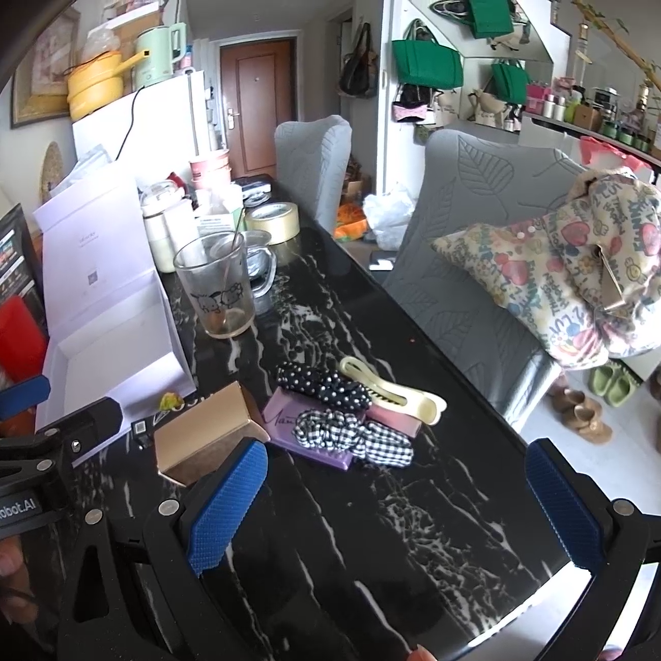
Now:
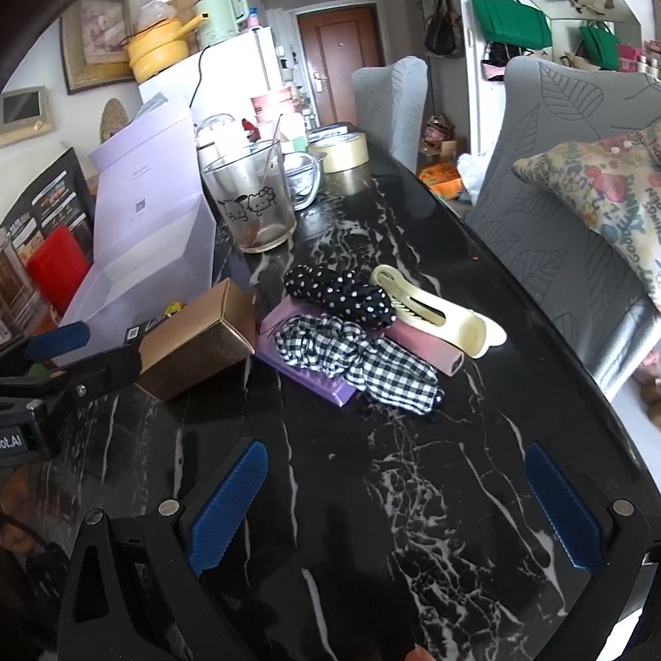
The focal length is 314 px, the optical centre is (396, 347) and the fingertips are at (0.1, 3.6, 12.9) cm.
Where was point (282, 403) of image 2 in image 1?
[299, 473]
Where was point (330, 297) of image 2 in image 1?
[324, 393]
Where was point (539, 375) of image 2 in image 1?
[472, 427]
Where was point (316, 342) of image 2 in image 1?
[331, 432]
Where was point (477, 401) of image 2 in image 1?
[434, 451]
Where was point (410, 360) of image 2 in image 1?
[392, 434]
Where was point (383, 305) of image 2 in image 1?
[365, 397]
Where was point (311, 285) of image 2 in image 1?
[304, 383]
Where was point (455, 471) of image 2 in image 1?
[431, 497]
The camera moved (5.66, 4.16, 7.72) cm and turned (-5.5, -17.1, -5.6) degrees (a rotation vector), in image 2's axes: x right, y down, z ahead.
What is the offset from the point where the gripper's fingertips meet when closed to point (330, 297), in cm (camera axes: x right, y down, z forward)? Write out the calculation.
In image 1: (324, 393)
Lens distortion: small
With the camera's turn undone = (324, 393) rotated by (5.5, 17.1, 5.6) degrees = (417, 359)
Shift in x = 417 - 330 = 87 px
Pixels from centre = 417 - 396 = 21 px
Depth = (focal length * move right - pixels from centre * move ahead) / shift = (314 * 5.66 - 21 * 7.72) / 87 = (1777.24 - 162.12) / 87 = 1615.12 / 87 = 18.6 cm
Right of the camera ~ -4.0 cm
Down from the camera ~ -3.1 cm
Offset = (right, down, depth) - fingertips = (-4.0, -3.1, 18.6) - (0.1, 3.6, 12.9) = (-4.1, -6.7, 5.7) cm
Between the fingers? no
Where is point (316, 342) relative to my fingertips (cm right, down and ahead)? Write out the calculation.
In image 1: (331, 432)
Lens distortion: small
With the camera's turn undone = (331, 432) rotated by (5.5, 17.1, 5.6) degrees = (420, 397)
Shift in x = 420 - 316 = 104 px
Pixels from centre = 420 - 396 = 24 px
Depth = (focal length * move right - pixels from centre * move ahead) / shift = (314 * 5.66 - 24 * 7.72) / 104 = (1777.24 - 185.28) / 104 = 1591.96 / 104 = 15.3 cm
Right of the camera = (x - centre x) * depth / focal length = (316 - 396) * 15.3 / 314 = -3.9 cm
Down from the camera = (y - centre y) * depth / focal length = (342 - 347) * 15.3 / 314 = -0.2 cm
Offset = (right, down, depth) - fingertips = (-3.9, -0.2, 15.3) - (0.1, 3.6, 12.9) = (-4.0, -3.8, 2.4) cm
Between the fingers? no
